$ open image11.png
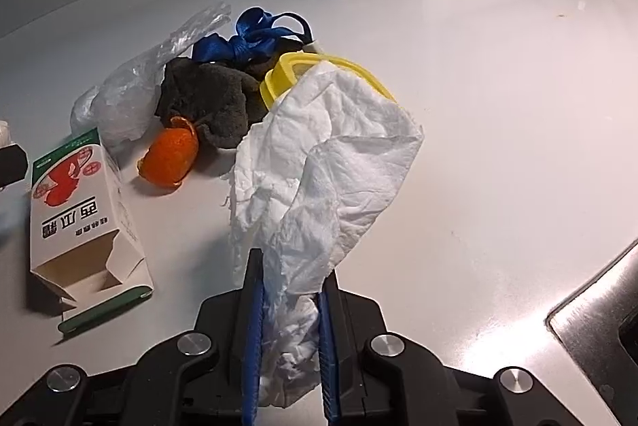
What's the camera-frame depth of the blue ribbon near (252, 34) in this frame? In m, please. 0.252m.
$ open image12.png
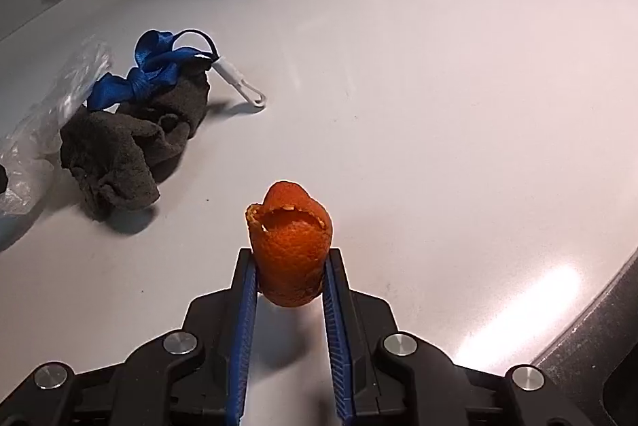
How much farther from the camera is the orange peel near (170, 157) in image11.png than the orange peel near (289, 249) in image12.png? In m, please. 0.115m.
